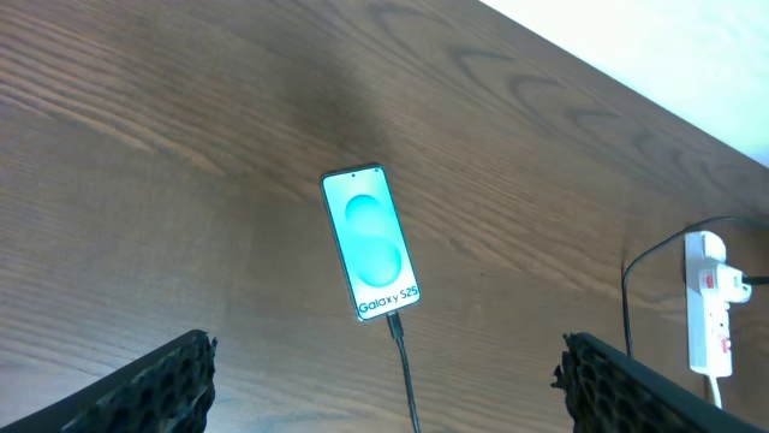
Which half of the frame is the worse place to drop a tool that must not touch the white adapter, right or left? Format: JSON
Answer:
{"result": "right"}
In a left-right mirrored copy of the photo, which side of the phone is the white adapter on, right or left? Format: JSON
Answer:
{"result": "left"}
